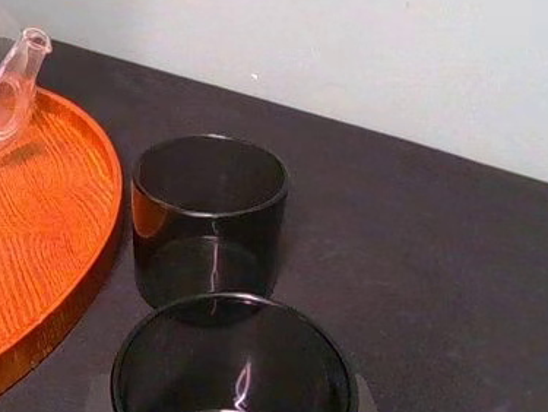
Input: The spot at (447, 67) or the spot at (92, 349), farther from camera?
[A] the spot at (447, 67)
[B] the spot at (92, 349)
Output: A
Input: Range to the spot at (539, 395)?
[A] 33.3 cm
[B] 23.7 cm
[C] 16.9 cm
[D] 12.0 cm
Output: B
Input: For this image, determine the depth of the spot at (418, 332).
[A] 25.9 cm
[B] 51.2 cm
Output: A
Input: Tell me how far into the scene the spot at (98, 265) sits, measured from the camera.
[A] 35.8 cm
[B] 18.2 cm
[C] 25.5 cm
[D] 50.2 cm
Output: C
